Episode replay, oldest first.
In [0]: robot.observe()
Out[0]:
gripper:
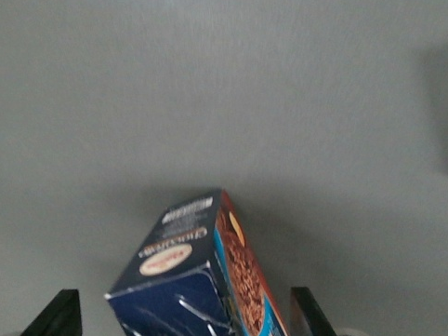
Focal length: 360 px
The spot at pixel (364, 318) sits 239 mm from the camera.
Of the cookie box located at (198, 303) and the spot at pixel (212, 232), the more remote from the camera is the spot at pixel (212, 232).
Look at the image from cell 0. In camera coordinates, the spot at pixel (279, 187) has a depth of 225 mm.
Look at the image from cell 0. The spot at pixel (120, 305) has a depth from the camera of 123 mm.
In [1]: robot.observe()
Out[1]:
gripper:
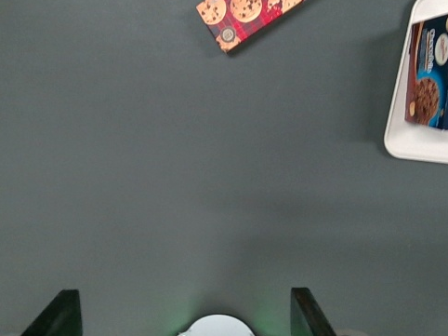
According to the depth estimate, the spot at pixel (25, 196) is 648 mm from the camera.
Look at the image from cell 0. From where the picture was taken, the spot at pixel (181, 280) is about 120 mm away.
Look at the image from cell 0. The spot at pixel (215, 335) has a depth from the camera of 123 mm.
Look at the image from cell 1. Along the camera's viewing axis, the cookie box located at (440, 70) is 490 mm out.
